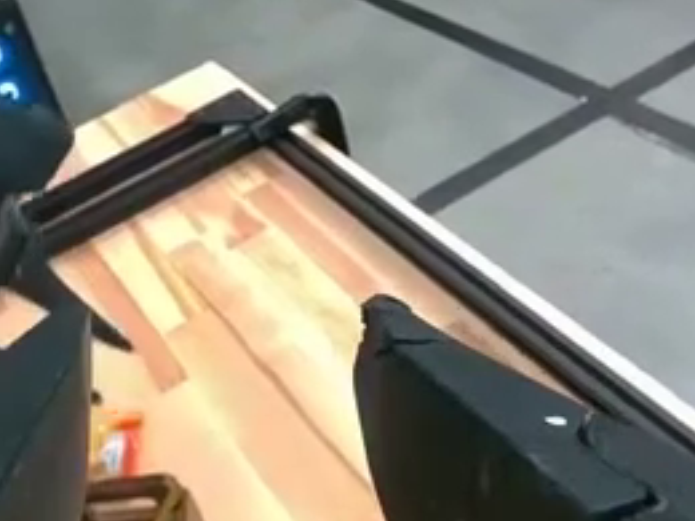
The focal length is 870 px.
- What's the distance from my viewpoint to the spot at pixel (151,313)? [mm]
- 677 mm
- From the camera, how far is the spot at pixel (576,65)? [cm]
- 238.9 cm
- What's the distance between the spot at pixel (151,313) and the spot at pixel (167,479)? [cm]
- 21.8 cm
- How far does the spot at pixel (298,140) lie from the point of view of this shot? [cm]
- 79.7 cm
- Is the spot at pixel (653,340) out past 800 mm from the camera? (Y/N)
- Y
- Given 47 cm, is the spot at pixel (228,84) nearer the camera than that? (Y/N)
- N
